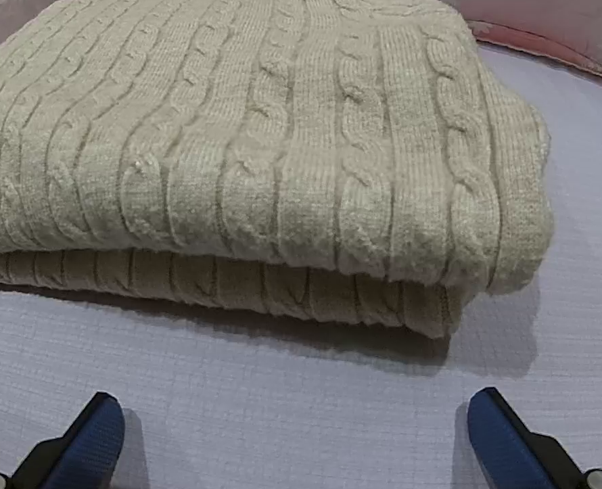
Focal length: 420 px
Input: Going by depth from the camera, is the spot at pixel (x=78, y=444) the nearer one relative to the spot at pixel (x=223, y=268)?
Output: Yes
Input: Going by depth from the camera, is the spot at pixel (x=274, y=377) the nearer one relative to the spot at pixel (x=525, y=264)?
Output: No
Input: Tell me how far into the scene the spot at pixel (x=155, y=370) sits, measured from the camera. Answer in m.
Output: 0.129
